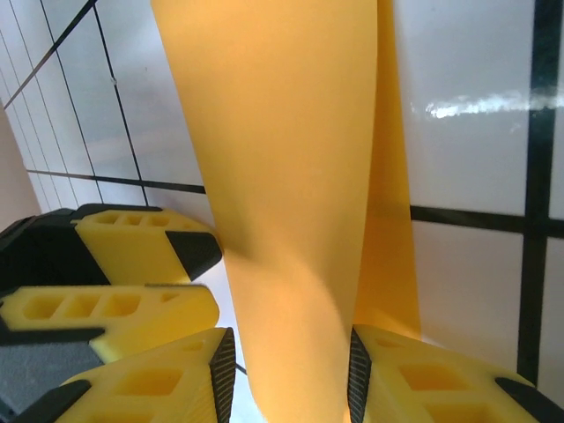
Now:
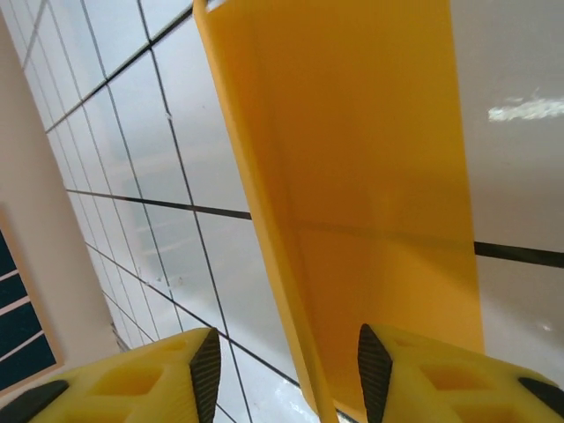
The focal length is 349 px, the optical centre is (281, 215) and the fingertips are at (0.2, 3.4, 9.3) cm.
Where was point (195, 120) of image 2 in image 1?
[138, 85]
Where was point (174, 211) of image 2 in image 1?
[124, 186]
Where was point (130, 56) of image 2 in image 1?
[75, 16]
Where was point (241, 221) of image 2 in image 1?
[193, 195]
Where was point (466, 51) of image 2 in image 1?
out of view
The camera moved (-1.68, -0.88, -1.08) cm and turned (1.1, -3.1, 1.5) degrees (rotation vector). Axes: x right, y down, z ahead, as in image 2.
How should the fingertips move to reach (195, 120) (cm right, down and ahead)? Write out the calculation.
Same point in image 1: (138, 85)
Lens distortion: small
With the camera's turn undone = (138, 85) rotated by (-1.1, 3.1, -1.5) degrees = (157, 99)
Shift in x = 157 - 195 = -38 px
Pixels from centre = 157 - 281 = -124 px
Depth = (focal length * move right - pixels from centre * move ahead) / shift = (349 * (-1.68) - (-124) * (-1.08)) / (-38) = (-586.32 - 133.92) / (-38) = -720.24 / (-38) = 19.0 cm
Right of the camera = (x - centre x) * depth / focal length = (195 - 281) * 19.0 / 349 = -4.7 cm
Down from the camera = (y - centre y) * depth / focal length = (120 - 215) * 19.0 / 349 = -5.2 cm
Offset = (right, down, depth) - fingertips = (-4.7, -5.2, 19.0) - (0.2, 3.4, 9.3) = (-4.9, -8.6, 9.7) cm
Between the fingers? no
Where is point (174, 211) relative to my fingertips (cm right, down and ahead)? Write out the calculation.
Same point in image 1: (124, 186)
Lens distortion: small
With the camera's turn undone = (124, 186) rotated by (-1.1, 3.1, -1.5) degrees = (146, 197)
Shift in x = 146 - 174 = -28 px
Pixels from centre = 146 - 281 = -135 px
Depth = (focal length * move right - pixels from centre * move ahead) / shift = (349 * (-1.68) - (-135) * (-1.08)) / (-28) = (-586.32 - 145.8) / (-28) = -732.12 / (-28) = 26.1 cm
Right of the camera = (x - centre x) * depth / focal length = (174 - 281) * 26.1 / 349 = -8.0 cm
Down from the camera = (y - centre y) * depth / focal length = (211 - 215) * 26.1 / 349 = -0.3 cm
Offset = (right, down, depth) - fingertips = (-8.0, -0.3, 26.1) - (0.2, 3.4, 9.3) = (-8.2, -3.7, 16.8) cm
Between the fingers? no
